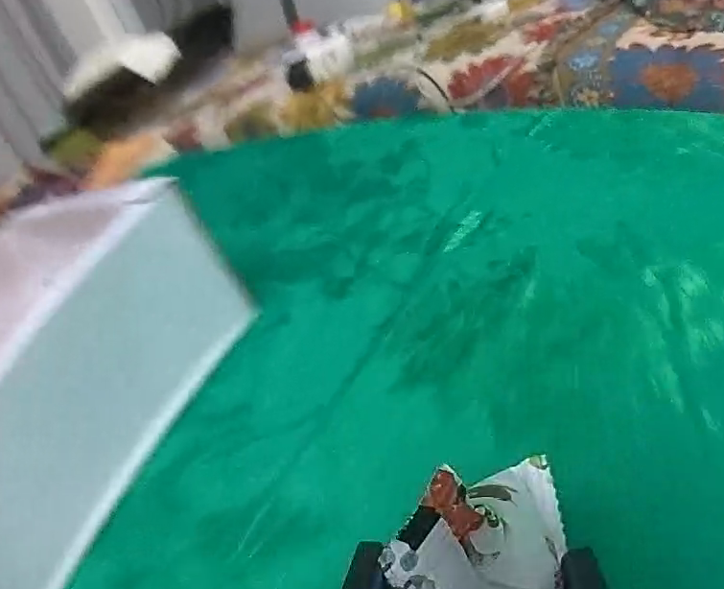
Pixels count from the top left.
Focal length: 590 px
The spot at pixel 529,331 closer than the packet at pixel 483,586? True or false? false
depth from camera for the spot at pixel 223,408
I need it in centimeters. about 31.1 centimeters
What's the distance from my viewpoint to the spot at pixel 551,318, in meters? about 0.256 meters
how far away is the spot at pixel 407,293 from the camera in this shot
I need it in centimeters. about 31.5 centimeters
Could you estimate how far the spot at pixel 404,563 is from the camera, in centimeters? about 10.2 centimeters
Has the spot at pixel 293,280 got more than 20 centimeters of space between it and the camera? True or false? true
